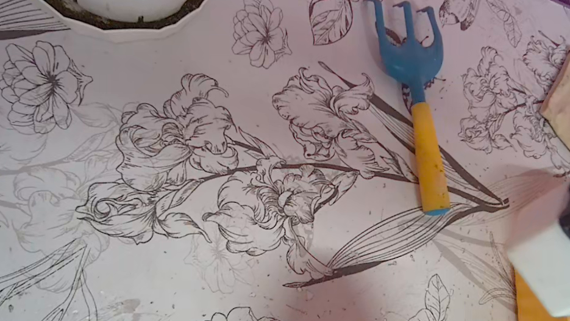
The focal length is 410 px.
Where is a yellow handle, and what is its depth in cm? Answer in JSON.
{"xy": [431, 169], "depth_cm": 38.7}
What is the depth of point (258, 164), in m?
0.34
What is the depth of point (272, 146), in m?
0.35
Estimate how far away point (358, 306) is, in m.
0.35
